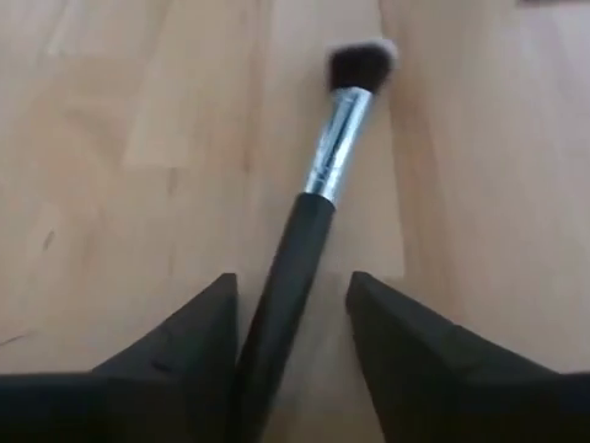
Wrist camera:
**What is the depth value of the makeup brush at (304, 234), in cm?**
9.1

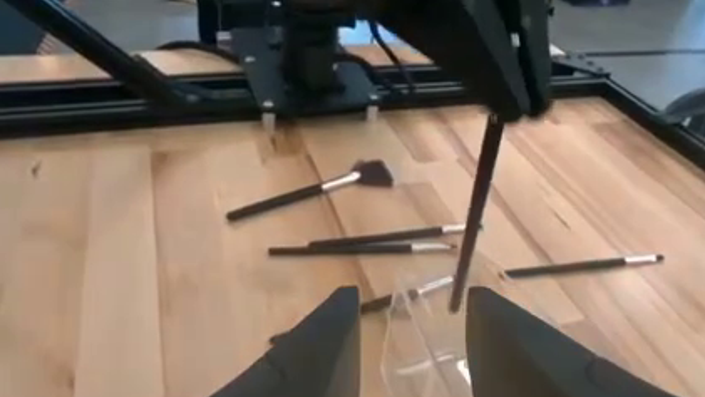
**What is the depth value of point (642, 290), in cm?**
39.1

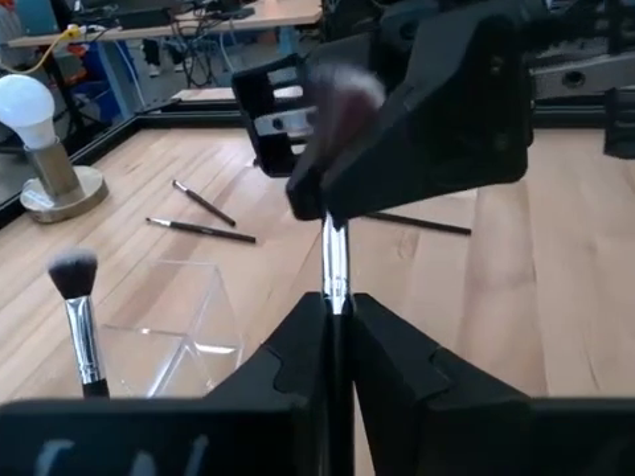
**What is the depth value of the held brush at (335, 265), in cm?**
10.9

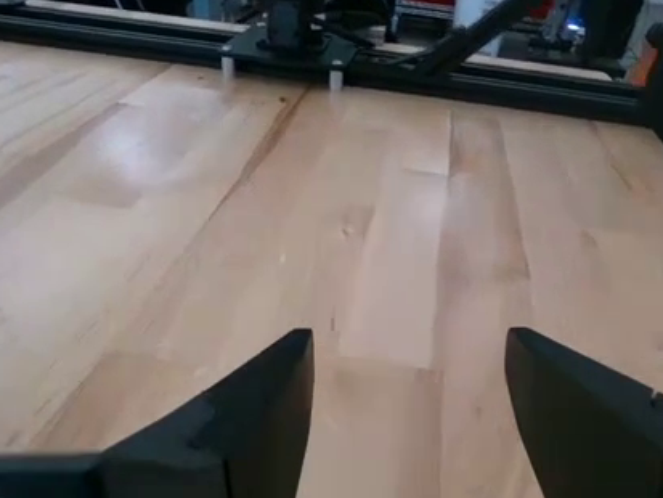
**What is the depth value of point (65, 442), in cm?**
18.5

